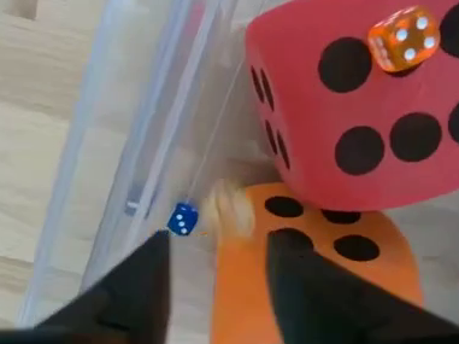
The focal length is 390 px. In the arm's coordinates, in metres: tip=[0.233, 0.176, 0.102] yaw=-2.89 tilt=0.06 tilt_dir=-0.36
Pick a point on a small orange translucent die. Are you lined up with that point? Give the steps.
Small orange translucent die: pixel (402, 38)
Spot straight below the gripper: (216, 148)
Gap right in the picture ≈ 0.046 m
Gap up in the picture ≈ 0.056 m
Picture right, in the arm's axes = (cos(yaw), sin(yaw)) = (cos(-2.89), sin(-2.89)) = (-0.969, -0.249)
Picture up, in the arm's axes = (-sin(yaw), cos(yaw)) = (0.249, -0.969)
Move = gap right × picture right + gap up × picture up = 0.046 × (-0.969, -0.249) + 0.056 × (0.249, -0.969) = (-0.031, -0.066) m
Target = tip + move = (0.233, 0.176) + (-0.031, -0.066) = (0.202, 0.110) m
Distance to move = √((-0.031)² + (-0.066)²) = 0.073 m
Lined up (within 0.02 m)? 0.073 ≥ 0.02, so no
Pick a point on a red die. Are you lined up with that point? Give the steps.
Red die: pixel (384, 139)
Spot straight below the gripper: (216, 148)
Gap right in the picture ≈ 0.052 m
Gap up in the picture ≈ 0.025 m
Picture right, in the arm's axes = (cos(yaw), sin(yaw)) = (cos(-2.89), sin(-2.89)) = (-0.969, -0.249)
Picture up, in the arm's axes = (-sin(yaw), cos(yaw)) = (0.249, -0.969)
Move = gap right × picture right + gap up × picture up = 0.052 × (-0.969, -0.249) + 0.025 × (0.249, -0.969) = (-0.044, -0.037) m
Target = tip + move = (0.233, 0.176) + (-0.044, -0.037) = (0.189, 0.139) m
Distance to move = √((-0.044)² + (-0.037)²) = 0.057 m
Lined up (within 0.02 m)? 0.057 ≥ 0.02, so no
